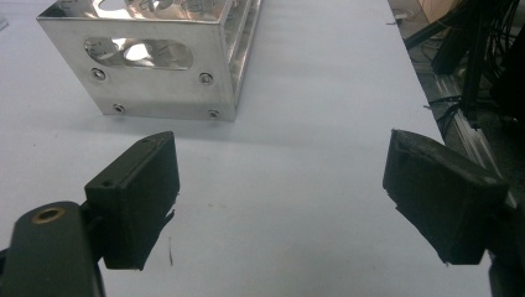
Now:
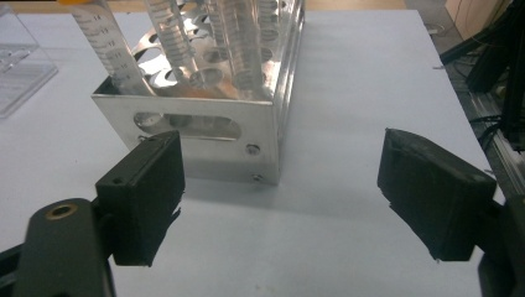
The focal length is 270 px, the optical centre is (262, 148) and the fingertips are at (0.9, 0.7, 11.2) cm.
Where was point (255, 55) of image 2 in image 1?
out of view
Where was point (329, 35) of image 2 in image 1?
out of view
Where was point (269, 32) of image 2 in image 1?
out of view
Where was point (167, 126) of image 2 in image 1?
[121, 59]
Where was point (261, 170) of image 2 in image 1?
[217, 103]
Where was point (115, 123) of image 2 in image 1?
[65, 51]
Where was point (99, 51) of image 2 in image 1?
out of view
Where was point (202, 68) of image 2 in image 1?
out of view
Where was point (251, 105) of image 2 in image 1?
[200, 25]
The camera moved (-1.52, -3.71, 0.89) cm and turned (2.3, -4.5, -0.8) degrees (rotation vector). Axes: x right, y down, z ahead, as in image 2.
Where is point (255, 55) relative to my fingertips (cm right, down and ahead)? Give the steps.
In image 1: out of view, so can't triangulate
Depth ≈ 14.3 cm
Right of the camera = (x - centre x) * depth / focal length = (255 - 262) * 14.3 / 270 = -0.4 cm
Down from the camera = (y - centre y) * depth / focal length = (55 - 148) * 14.3 / 270 = -4.9 cm
Offset = (right, down, depth) - fingertips = (-0.4, -4.9, 14.3) - (0.9, 0.7, 11.2) = (-1.3, -5.6, 3.1) cm
Would the fingertips close on that exact spot? no
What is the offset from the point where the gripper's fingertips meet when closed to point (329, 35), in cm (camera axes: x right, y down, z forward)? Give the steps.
In image 1: out of view, so can't triangulate
Depth ≈ 31.6 cm
Right of the camera ≈ 8.0 cm
Down from the camera ≈ -13.3 cm
Offset = (right, down, depth) - fingertips = (8.0, -13.3, 31.6) - (0.9, 0.7, 11.2) = (7.1, -14.0, 20.4) cm
Would the fingertips close on that exact spot? no
